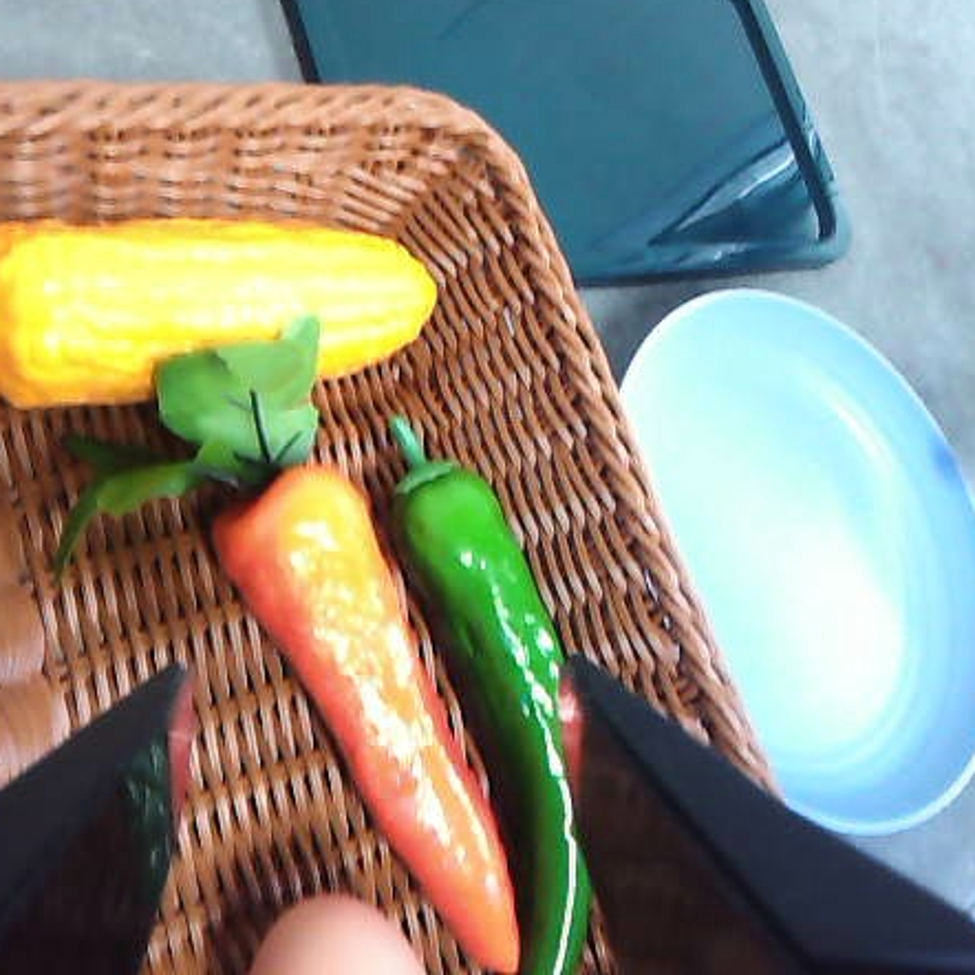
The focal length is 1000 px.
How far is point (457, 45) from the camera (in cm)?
39.5
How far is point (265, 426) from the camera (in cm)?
25.8
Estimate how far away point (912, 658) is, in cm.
41.1
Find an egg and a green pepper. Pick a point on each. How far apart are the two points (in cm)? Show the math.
Egg: at (329, 931), depth ≈ 23.4 cm
Green pepper: at (466, 565), depth ≈ 27.5 cm
Offset in the image plane ≈ 8.7 cm
Depth offset = 27.5 - 23.4 = 4.1 cm
Total distance = √(offset in the image plane² + depth offset²) = √(8.7² + 4.1²) = 9.6 cm
